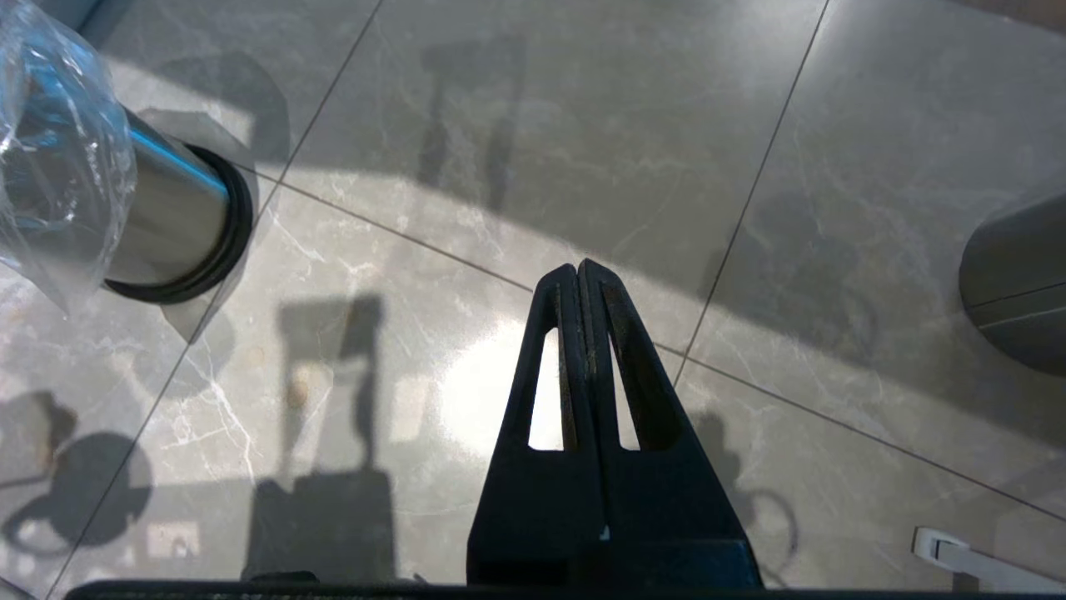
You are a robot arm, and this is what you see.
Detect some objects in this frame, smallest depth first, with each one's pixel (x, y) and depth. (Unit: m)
1. clear plastic bag: [68, 174]; 0.466 m
2. gray cylindrical bin: [92, 196]; 0.486 m
3. gray cylindrical bin: [1013, 267]; 0.569 m
4. metal trash can: [189, 222]; 0.632 m

